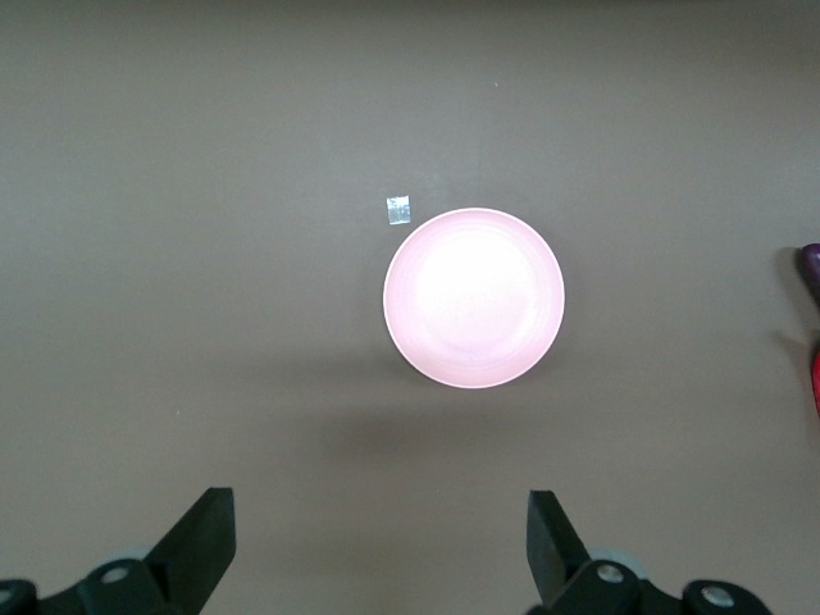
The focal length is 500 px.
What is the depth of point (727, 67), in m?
0.54
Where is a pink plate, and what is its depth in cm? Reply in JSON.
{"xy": [474, 285], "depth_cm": 55.5}
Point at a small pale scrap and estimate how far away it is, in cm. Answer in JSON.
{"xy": [397, 204], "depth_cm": 55.5}
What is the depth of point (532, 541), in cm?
14.3
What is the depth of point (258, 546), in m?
0.60
